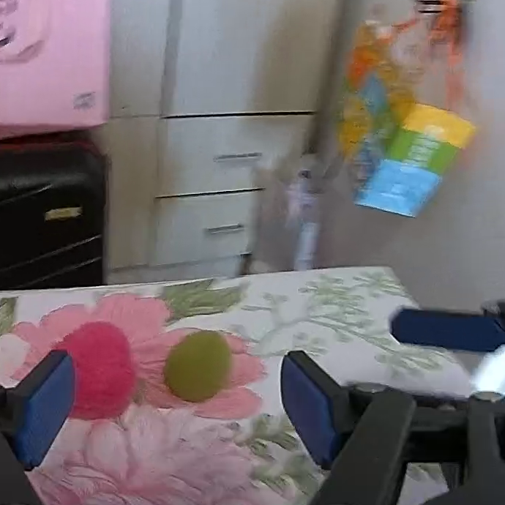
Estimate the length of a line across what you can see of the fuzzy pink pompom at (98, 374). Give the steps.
Physical span: about 6.0 cm
Edges: (88, 322), (108, 419)
Span in the image = sqrt((108 - 88)^2 + (419 - 322)^2) = 99 px
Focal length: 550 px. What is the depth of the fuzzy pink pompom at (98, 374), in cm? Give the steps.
Depth = focal length * physical span / span in the image = 550 * 6.0 / 99 = 33.3 cm
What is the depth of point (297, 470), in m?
0.296
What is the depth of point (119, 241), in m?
1.190
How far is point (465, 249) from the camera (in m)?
0.730
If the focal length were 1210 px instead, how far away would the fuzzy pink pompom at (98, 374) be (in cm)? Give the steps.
Depth = focal length * physical span / span in the image = 1210 * 6.0 / 99 = 73.3 cm
